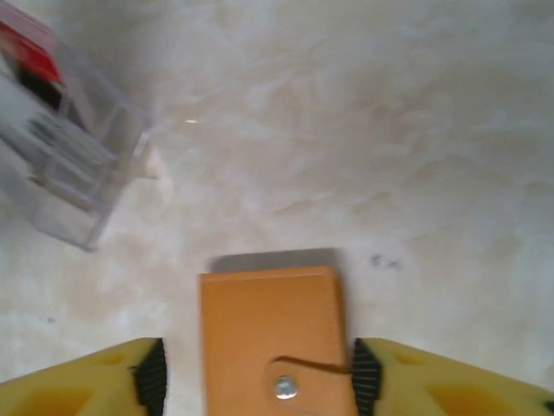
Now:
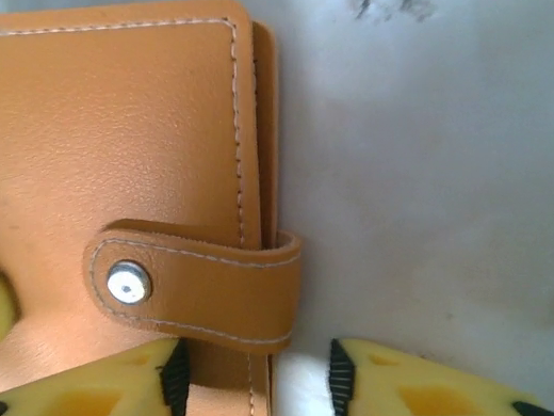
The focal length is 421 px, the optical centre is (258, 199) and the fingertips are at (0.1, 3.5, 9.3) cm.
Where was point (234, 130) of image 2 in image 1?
[330, 316]
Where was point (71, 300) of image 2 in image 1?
[256, 400]
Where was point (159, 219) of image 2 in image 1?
[298, 356]
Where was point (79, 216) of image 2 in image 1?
[260, 355]
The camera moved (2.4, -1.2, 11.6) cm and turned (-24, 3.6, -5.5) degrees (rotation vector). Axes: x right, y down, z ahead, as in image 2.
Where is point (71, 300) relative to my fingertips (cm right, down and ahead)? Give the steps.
Same point in image 1: (256, 400)
Lens distortion: small
Corrected for the turn = (256, 400) rotated by (24, -3.6, 5.5) degrees = (221, 208)
Shift in x = 221 - 71 = 150 px
Pixels from centre = 221 - 258 = -37 px
Depth = (focal length · move right - pixels from centre · move ahead) / shift = (421 · 2.4 - (-37) · 11.6) / 150 = (1010.4 - (-429.2)) / 150 = 1439.6 / 150 = 9.6 cm
Right of the camera = (x - centre x) · depth / focal length = (71 - 258) · 9.6 / 421 = -4.3 cm
Down from the camera = (y - centre y) · depth / focal length = (300 - 199) · 9.6 / 421 = 2.3 cm
Offset = (right, down, depth) - fingertips = (-4.3, 2.3, 9.6) - (0.1, 3.5, 9.3) = (-4.4, -1.2, 0.3) cm
If I closed now, would that point be between the fingertips? maybe
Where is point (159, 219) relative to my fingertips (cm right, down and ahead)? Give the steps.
Same point in image 1: (298, 356)
Lens distortion: small
Corrected for the turn = (298, 356) rotated by (24, -3.6, 5.5) degrees = (263, 175)
Shift in x = 263 - 159 = 104 px
Pixels from centre = 263 - 258 = 5 px
Depth = (focal length · move right - pixels from centre · move ahead) / shift = (421 · 2.4 - 5 · 11.6) / 104 = (1010.4 - 58) / 104 = 952.4 / 104 = 9.2 cm
Right of the camera = (x - centre x) · depth / focal length = (159 - 258) · 9.2 / 421 = -2.2 cm
Down from the camera = (y - centre y) · depth / focal length = (219 - 199) · 9.2 / 421 = 0.4 cm
Offset = (right, down, depth) - fingertips = (-2.2, 0.4, 9.2) - (0.1, 3.5, 9.3) = (-2.3, -3.1, -0.1) cm
If I closed now, would that point be between the fingertips? no
